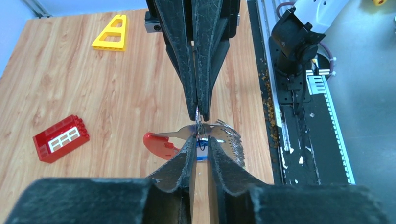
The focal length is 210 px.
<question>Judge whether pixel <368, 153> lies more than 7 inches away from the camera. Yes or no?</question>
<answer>yes</answer>
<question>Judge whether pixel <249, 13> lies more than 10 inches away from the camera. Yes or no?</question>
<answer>yes</answer>
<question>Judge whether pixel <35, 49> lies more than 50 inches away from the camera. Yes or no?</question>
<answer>no</answer>
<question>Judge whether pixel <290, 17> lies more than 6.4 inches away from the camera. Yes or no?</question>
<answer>yes</answer>
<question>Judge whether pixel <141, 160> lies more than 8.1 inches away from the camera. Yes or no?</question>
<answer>yes</answer>
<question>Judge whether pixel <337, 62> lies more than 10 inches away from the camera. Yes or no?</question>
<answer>yes</answer>
